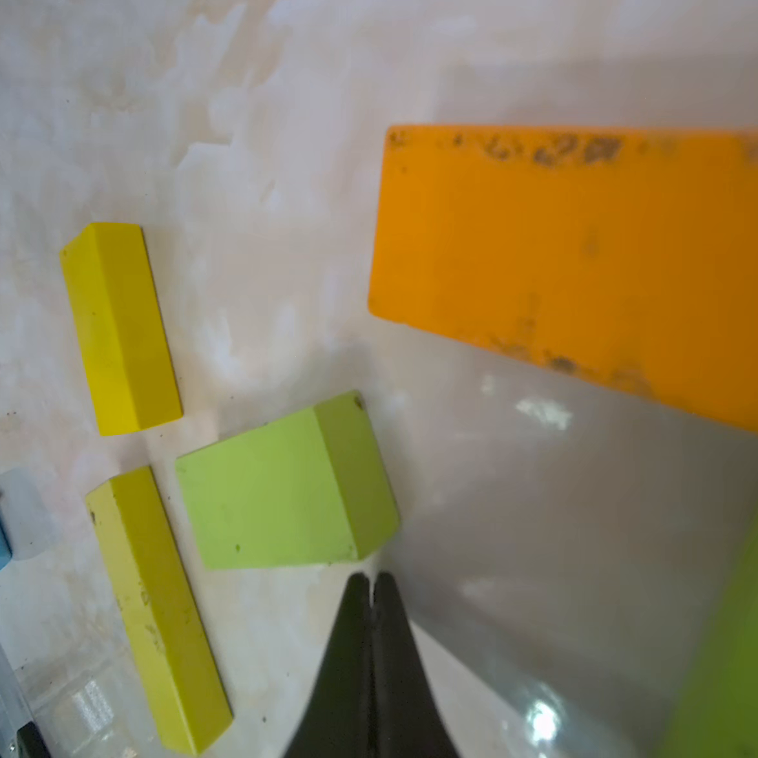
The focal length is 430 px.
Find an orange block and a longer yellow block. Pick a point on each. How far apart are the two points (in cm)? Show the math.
Orange block: pixel (677, 267), depth ~ 4.8 cm
Longer yellow block: pixel (157, 609), depth ~ 14.6 cm
Gap across the image ~ 13.9 cm
Depth gap = 14.6 - 4.8 = 9.8 cm
Straight-line distance = sqrt(gap across the image**2 + depth gap**2) = sqrt(13.9**2 + 9.8**2) = 17.0 cm
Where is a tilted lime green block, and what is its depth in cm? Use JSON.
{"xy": [282, 494], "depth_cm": 9.2}
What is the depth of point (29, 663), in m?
0.320
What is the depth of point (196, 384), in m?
0.134
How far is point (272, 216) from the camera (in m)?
0.104
